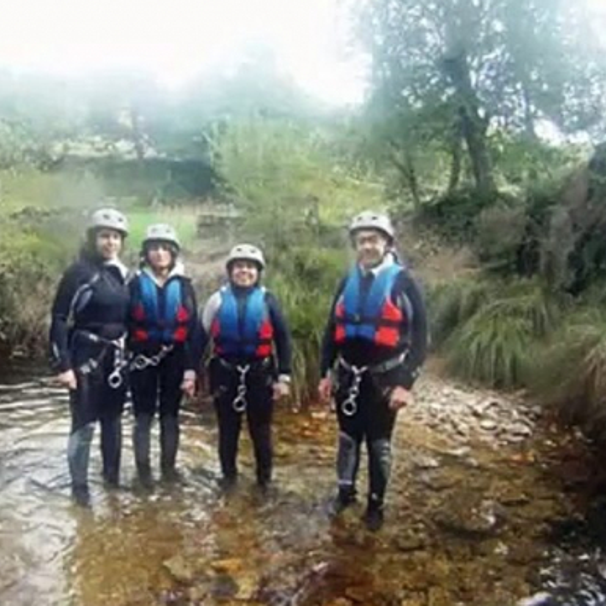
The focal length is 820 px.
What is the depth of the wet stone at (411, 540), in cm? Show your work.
Edge pixels: (393, 540), (425, 540)
Physical span: about 16.8 cm
Span in pixels = 425 - 393 = 32 px
Distance = focal length * physical span / span in pixels = 820 * 16.8 / 32 = 430.5 cm
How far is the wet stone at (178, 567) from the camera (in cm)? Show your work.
Edge pixels: (169, 557), (191, 581)
Physical span: about 15.7 cm
Span in pixels = sqrt((191 - 169)^2 + (581 - 557)^2) = 33 px
Distance = focal length * physical span / span in pixels = 820 * 15.7 / 33 = 390.1 cm
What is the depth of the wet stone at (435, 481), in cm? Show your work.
Edge pixels: (420, 483), (456, 480)
Physical span: about 22.4 cm
Span in pixels = sqrt((456 - 420)^2 + (483 - 480)^2) = 36 px
Distance = focal length * physical span / span in pixels = 820 * 22.4 / 36 = 510.2 cm
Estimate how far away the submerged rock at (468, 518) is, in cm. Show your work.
Edge pixels: (439, 509), (501, 526)
Physical span: about 36.0 cm
Span in pixels = sqrt((501 - 439)^2 + (526 - 509)^2) = 64 px
Distance = focal length * physical span / span in pixels = 820 * 36.0 / 64 = 461.2 cm
